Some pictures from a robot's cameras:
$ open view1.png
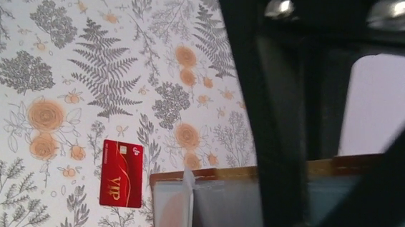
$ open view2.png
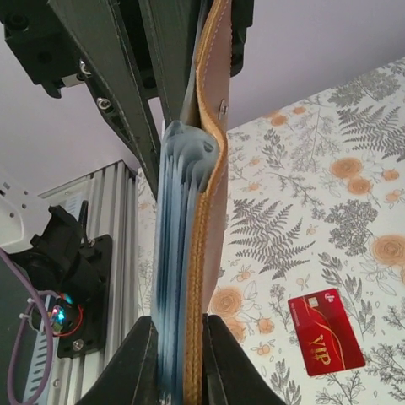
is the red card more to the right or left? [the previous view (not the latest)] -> Left
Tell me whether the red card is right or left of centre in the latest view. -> Right
